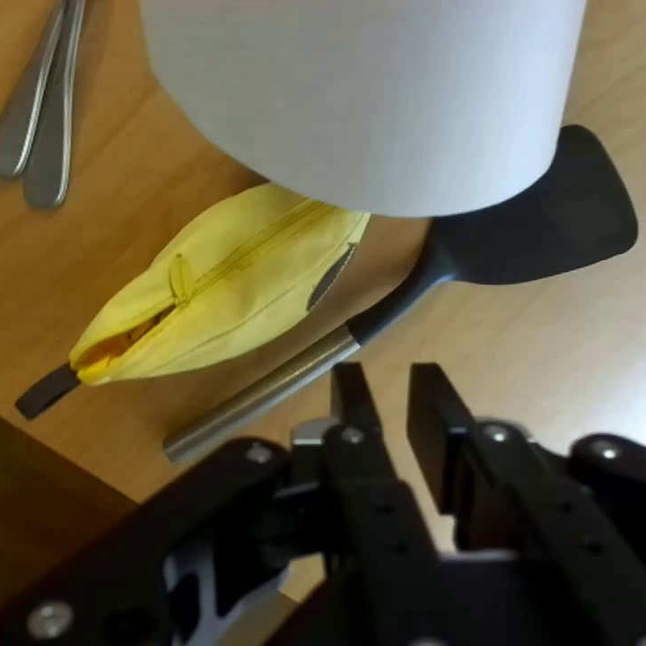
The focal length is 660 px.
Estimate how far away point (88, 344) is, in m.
0.371
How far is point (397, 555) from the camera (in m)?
0.087
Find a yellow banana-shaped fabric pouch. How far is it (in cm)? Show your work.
Pixel: (224, 287)
Edges: (149, 266), (236, 355)
Size in the image = √((236 − 149)² + (355 − 266)²) = 124 px
Actual size ≈ 7.6 cm
Depth = focal length × actual size ÷ size in the image = 660 × 7.6 ÷ 124 = 40.5 cm
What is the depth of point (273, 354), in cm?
45.3
